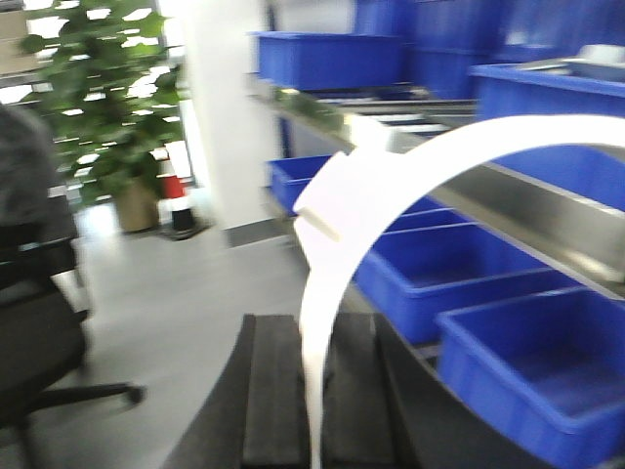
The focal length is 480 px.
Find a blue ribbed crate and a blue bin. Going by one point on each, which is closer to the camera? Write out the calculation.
Blue ribbed crate: at (303, 61), depth: about 168.2 cm
Blue bin: at (534, 362), depth: about 116.3 cm
Compare the depths: 116.3 < 168.2
Answer: blue bin
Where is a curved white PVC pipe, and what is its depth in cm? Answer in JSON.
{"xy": [361, 205], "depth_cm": 11.4}
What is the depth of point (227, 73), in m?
2.434
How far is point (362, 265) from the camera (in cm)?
132.8
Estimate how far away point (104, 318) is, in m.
2.276
